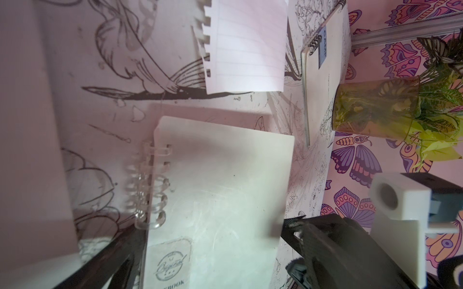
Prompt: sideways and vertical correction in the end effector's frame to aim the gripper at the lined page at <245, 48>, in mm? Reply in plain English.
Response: To line the gripper up with the lined page at <245, 48> in its own frame, it should move 18 mm to the right and 92 mm up.

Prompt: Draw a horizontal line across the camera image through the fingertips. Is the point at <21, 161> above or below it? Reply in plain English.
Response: In the camera image, the point at <21, 161> is above the fingertips.

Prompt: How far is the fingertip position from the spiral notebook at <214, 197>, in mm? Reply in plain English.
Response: The Euclidean distance from the gripper fingertips to the spiral notebook at <214, 197> is 31 mm.

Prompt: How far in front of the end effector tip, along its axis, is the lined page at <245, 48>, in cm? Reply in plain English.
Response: The along-axis distance from the fingertips to the lined page at <245, 48> works out to 9.1 cm.

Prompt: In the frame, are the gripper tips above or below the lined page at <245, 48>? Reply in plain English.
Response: The gripper tips appear below the lined page at <245, 48> in the frame.

